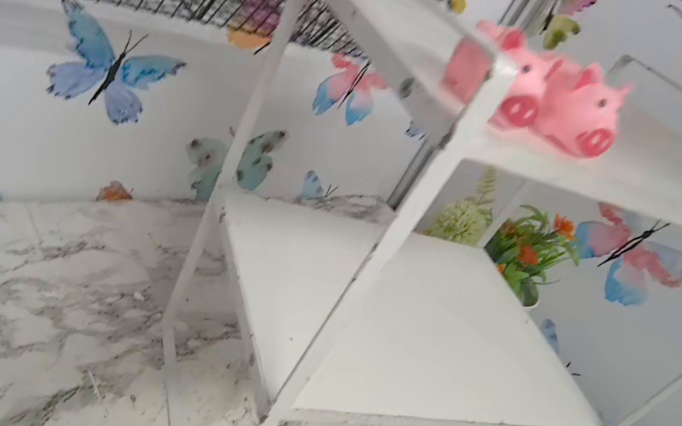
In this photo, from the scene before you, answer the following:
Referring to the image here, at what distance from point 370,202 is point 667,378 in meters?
0.453

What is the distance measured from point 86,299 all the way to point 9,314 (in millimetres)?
72

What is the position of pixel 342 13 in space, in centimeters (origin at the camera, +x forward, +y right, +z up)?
(29.5, -0.2, 9.7)

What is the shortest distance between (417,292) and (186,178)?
338 millimetres

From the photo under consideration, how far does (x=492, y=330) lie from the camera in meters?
0.470

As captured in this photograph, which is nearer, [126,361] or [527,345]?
[126,361]

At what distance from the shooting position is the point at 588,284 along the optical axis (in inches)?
31.95

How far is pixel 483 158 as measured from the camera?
0.219m

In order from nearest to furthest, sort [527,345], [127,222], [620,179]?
1. [620,179]
2. [527,345]
3. [127,222]

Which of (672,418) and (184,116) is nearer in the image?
(184,116)

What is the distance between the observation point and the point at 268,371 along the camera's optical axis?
12.09 inches

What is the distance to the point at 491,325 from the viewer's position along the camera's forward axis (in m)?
0.479

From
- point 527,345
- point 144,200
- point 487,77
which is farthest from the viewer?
point 144,200

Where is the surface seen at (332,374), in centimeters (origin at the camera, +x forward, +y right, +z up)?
(33.2, -0.7, -9.5)

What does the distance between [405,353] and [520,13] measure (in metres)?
0.580

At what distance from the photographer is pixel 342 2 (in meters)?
0.297

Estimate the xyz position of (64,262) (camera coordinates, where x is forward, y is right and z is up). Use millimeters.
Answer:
(493, -277, -46)

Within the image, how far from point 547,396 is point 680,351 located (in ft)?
1.299

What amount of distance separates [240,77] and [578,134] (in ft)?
1.462

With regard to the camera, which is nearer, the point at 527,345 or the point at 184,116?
the point at 527,345

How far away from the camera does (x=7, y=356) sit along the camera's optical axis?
0.391m

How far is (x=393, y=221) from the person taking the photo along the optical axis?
225 mm

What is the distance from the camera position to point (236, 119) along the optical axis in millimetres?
649
